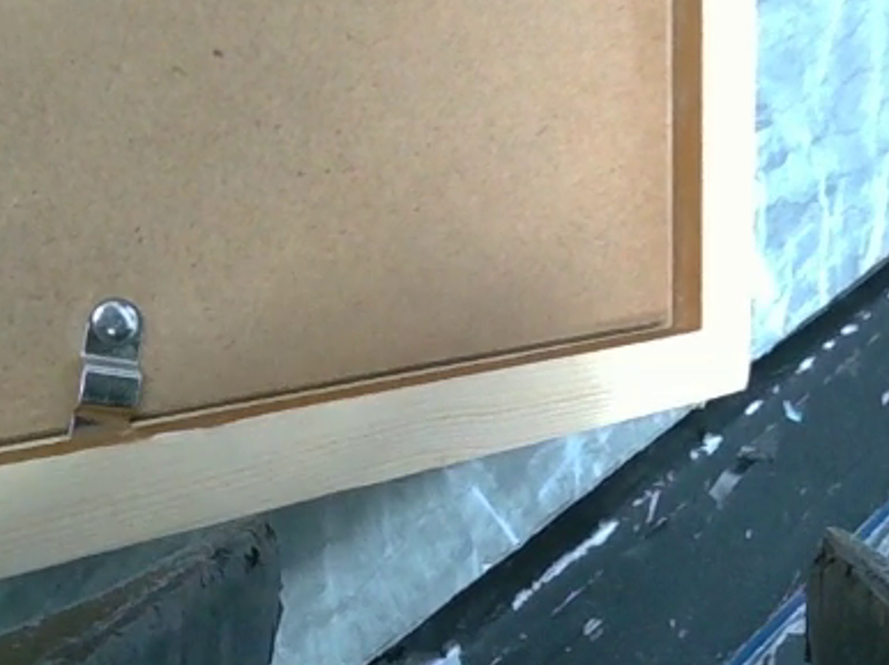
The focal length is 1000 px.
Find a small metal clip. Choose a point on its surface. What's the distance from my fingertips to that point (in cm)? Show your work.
Where the fingertips would meet: pixel (541, 542), depth ≈ 14.9 cm
Small metal clip: pixel (114, 337), depth ≈ 13.8 cm
Ahead = object depth - fingertip depth = 13.8 - 14.9 = -1.1 cm
Right of the fingertips ≈ -5.9 cm
Down from the fingertips ≈ -3.0 cm
Straight-line distance = sqrt(ahead^2 + right^2 + down^2) = sqrt((-1.1)^2 + (-5.9)^2 + (-3.0)^2) = 6.7 cm
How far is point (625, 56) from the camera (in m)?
0.188
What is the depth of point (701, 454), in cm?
23.9
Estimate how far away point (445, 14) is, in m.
0.162
